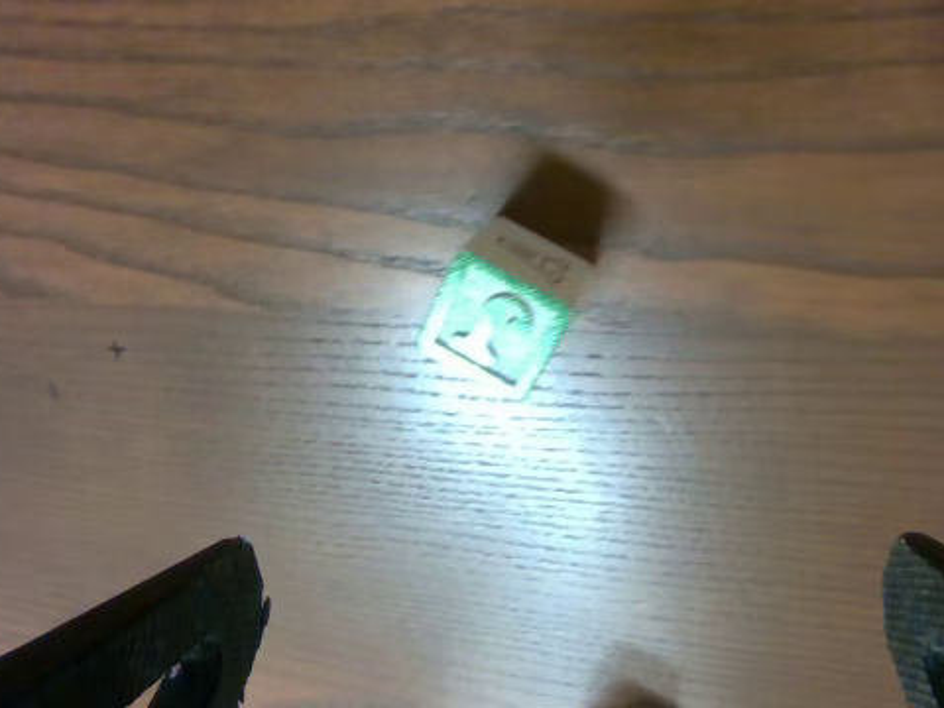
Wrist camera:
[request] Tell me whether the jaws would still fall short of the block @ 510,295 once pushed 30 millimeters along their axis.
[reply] yes
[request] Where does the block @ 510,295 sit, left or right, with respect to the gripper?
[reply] From what I can see, left.
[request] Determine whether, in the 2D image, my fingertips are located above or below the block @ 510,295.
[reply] In the 2D image, the fingertips are below the block @ 510,295.
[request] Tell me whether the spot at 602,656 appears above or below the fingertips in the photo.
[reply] In the photo, the spot at 602,656 is below the fingertips.
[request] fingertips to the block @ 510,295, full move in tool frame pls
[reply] It's 12 millimeters to the left, 23 millimeters up and 63 millimeters forward in the gripper's frame.
